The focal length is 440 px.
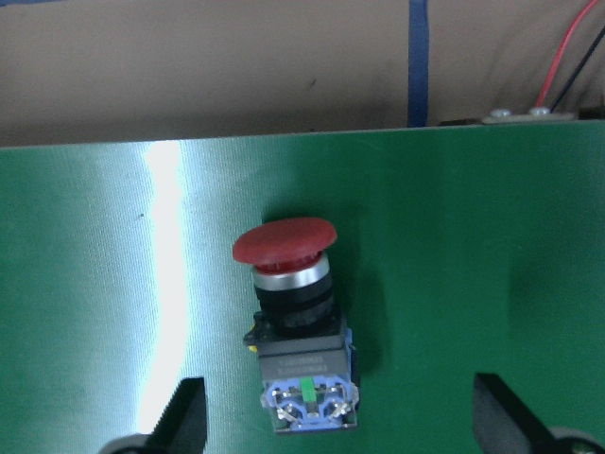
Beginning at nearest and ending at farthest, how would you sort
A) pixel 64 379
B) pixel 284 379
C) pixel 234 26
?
pixel 284 379, pixel 64 379, pixel 234 26

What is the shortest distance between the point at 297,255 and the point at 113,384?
0.386 feet

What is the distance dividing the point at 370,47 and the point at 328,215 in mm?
103

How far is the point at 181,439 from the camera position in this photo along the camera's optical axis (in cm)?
11.8

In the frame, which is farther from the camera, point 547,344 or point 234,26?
point 234,26

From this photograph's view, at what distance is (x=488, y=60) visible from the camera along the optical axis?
223 mm

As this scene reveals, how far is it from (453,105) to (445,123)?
1.0 cm

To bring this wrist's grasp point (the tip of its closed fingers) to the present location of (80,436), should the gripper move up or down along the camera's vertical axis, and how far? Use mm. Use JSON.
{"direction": "down", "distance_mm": 44}

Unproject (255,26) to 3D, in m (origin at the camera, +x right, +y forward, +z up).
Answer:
(-0.026, 0.231, 0.106)

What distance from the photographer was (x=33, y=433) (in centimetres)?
21.6

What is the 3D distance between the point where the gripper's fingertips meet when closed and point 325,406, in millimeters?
15

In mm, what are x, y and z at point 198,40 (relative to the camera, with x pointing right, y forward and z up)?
(-57, 236, 100)

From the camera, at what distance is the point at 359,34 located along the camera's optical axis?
0.744 ft

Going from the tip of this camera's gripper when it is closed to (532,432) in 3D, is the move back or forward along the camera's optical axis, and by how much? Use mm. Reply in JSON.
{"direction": "back", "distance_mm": 50}

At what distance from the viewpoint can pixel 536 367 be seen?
7.20 inches

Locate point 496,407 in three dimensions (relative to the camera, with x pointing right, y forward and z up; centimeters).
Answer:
(5.5, 12.6, -5.2)

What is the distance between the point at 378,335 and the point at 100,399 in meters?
0.14

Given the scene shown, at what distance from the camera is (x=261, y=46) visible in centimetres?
23.3

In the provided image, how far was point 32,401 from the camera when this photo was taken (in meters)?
0.21

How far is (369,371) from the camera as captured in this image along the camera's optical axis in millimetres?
191

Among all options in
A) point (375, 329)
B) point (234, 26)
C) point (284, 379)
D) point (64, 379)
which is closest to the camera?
point (284, 379)

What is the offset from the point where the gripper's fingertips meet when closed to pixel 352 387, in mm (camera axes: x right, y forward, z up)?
(6, 5, -3)

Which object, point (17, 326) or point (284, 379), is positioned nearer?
point (284, 379)

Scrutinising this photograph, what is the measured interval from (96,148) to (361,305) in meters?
0.13

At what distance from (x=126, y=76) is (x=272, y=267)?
0.15 meters

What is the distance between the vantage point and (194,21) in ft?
0.77

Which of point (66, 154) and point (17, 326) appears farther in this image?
point (17, 326)
